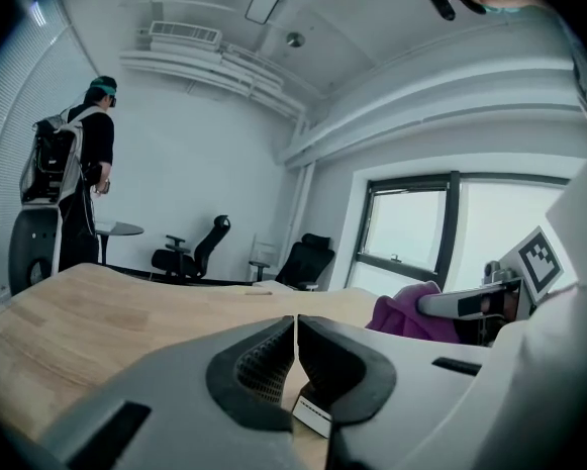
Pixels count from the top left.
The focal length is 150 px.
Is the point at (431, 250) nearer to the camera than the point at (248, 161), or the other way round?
Between the point at (248, 161) and the point at (431, 250), the one closer to the camera is the point at (431, 250).
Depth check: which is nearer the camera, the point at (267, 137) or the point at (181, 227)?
From the camera's viewpoint, the closer of the point at (267, 137) and the point at (181, 227) is the point at (181, 227).
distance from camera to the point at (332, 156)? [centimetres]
The z-distance from the camera to the point at (332, 156) is 175 cm.
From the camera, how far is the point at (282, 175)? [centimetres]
In this image, the depth of the point at (282, 175) is roughly 227 cm.
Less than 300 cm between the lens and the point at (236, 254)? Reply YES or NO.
YES.
